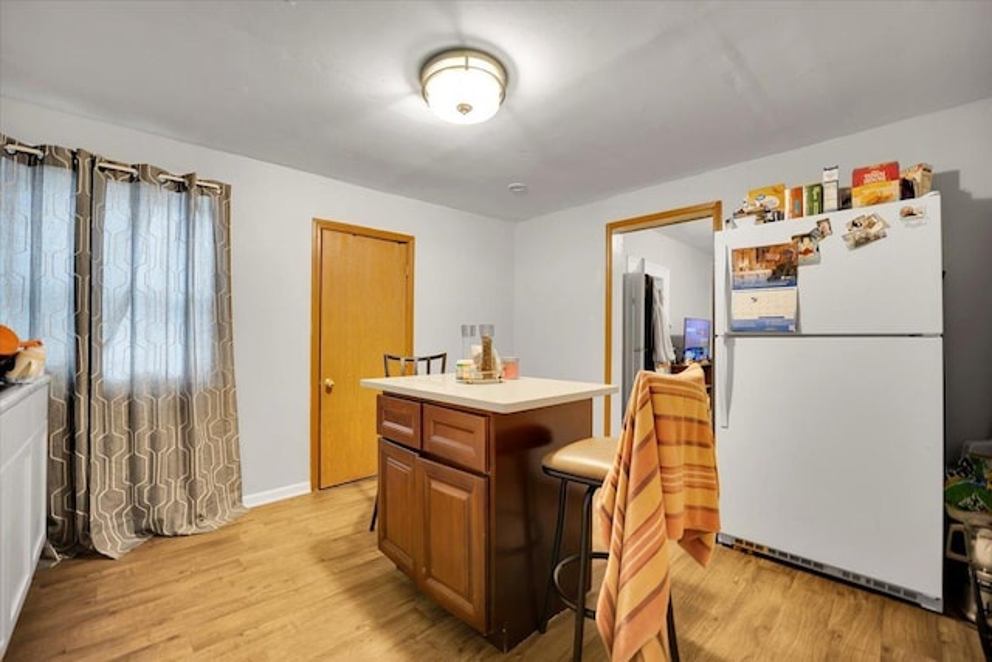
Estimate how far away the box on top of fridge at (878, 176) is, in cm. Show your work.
Edges: (851, 178), (899, 169)
Physical size ≈ 23.3 cm
Size in pixels = √((899 - 851)² + (178 - 169)²) = 49 px
Focal length ≈ 440 px
Distance from the camera = focal length × physical size / size in pixels = 440 × 23.3 / 49 = 209.2 cm
